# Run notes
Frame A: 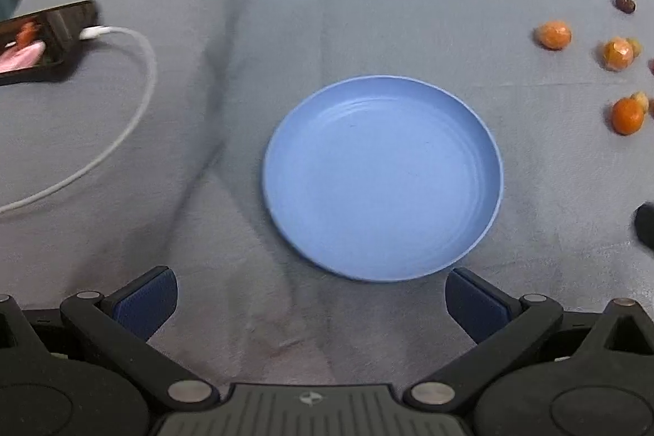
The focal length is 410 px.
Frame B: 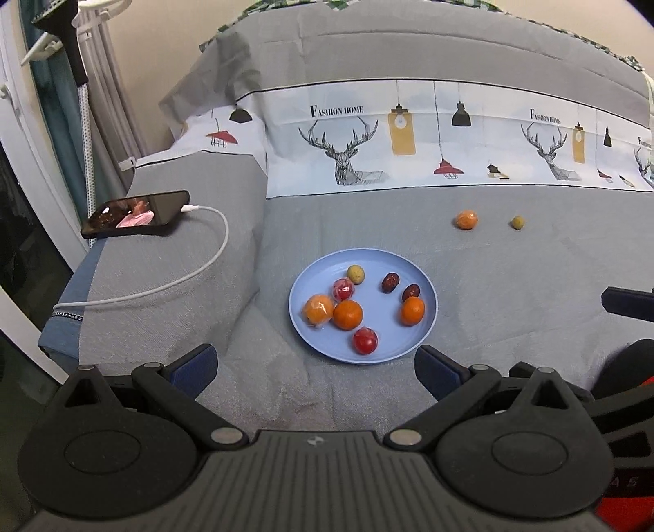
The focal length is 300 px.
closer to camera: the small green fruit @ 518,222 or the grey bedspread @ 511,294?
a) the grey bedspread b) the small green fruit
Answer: a
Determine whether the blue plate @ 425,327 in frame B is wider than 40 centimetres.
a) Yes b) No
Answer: b
